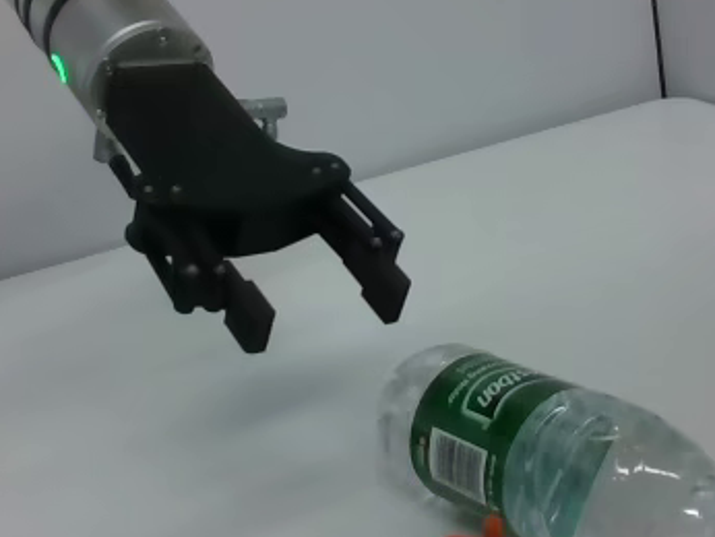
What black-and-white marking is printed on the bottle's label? A barcode
Depth of point column 222, row 389 from the viewer? Close to 652 mm.
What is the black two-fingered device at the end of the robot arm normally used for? Gripping and picking up objects
Which would the camera see as farther away: point column 492, row 17 or the bottle at column 581, row 461? My answer is point column 492, row 17.
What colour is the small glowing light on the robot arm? Bright green
Is the camera closer to point column 486, row 65 than to point column 654, row 193? True or false? false
